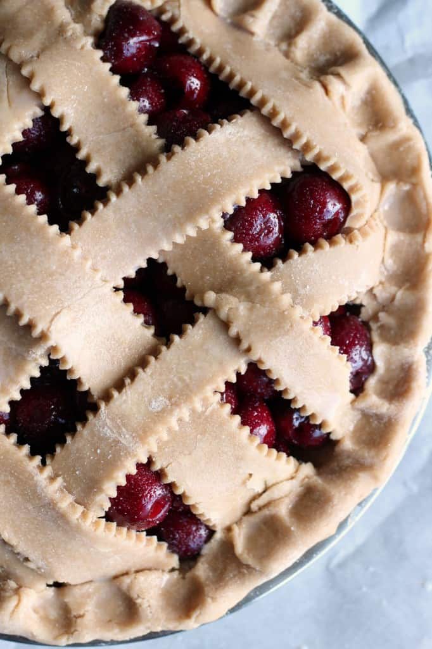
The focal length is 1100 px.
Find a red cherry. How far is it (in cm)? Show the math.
Position in the image: (353, 348)
Endpoints: (344, 315), (360, 391)
Size in the image = sqrt((360 - 344)**2 + (391 - 315)**2) = 78 px
Actual size ~ 2.7 cm
Depth = focal length * actual size / size in the image = 1100 * 2.7 / 78 = 38.1 cm
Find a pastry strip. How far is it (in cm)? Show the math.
Position in the image: (182, 178)
Endpoints: (88, 255), (277, 133)
Size in the image = sqrt((277 - 88)**2 + (255 - 133)**2) = 225 px
Actual size ~ 7.1 cm
Depth = focal length * actual size / size in the image = 1100 * 7.1 / 225 = 34.7 cm
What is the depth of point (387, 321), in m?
0.384
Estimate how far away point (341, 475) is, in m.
0.378
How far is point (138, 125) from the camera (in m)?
0.351
